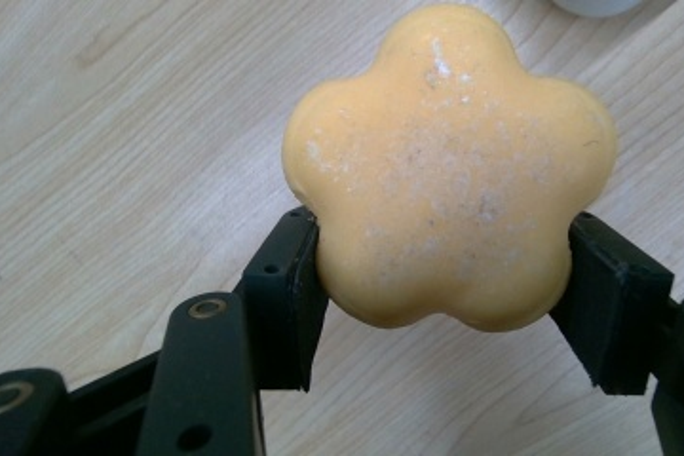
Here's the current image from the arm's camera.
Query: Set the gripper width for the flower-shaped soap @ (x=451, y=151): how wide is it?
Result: 6.3cm.
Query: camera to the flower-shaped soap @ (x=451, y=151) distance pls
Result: 7.6cm.
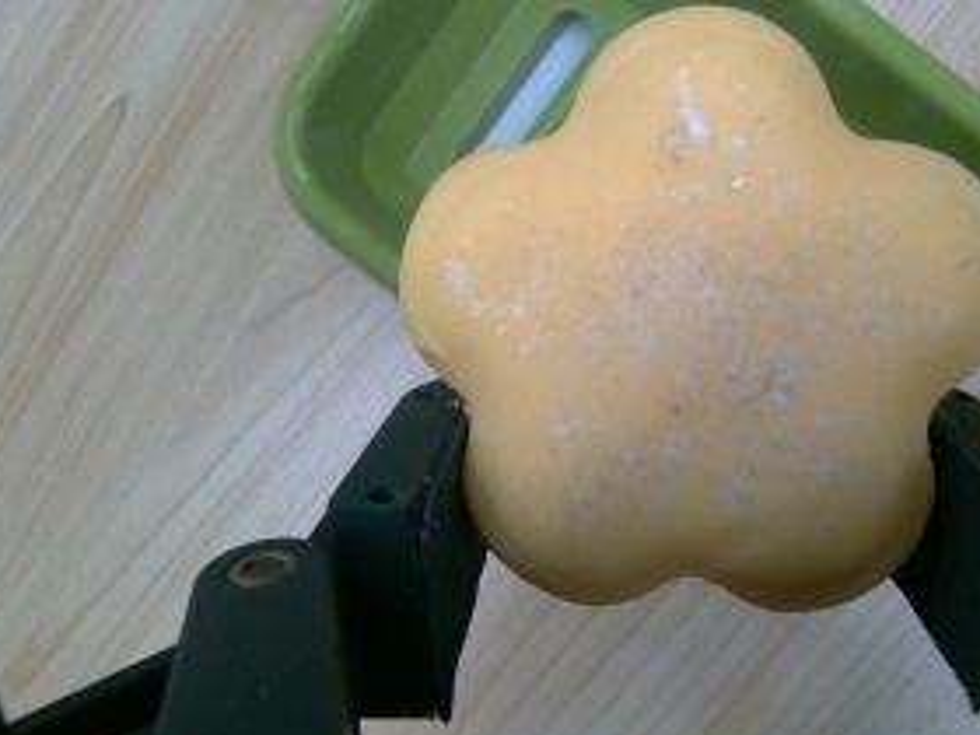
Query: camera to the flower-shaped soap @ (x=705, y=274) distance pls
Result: 7.6cm.
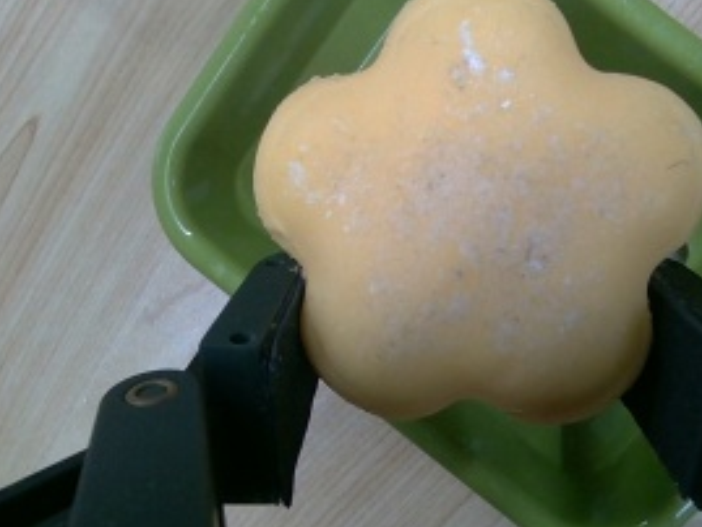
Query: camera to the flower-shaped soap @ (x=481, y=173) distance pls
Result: 7.4cm.
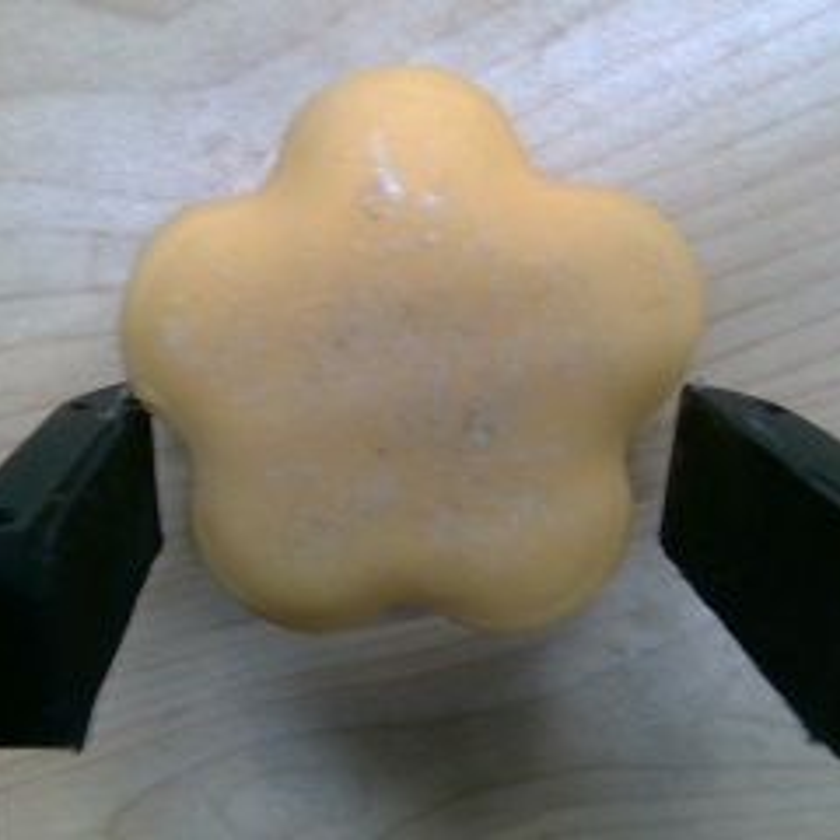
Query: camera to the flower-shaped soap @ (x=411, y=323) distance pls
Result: 7.1cm.
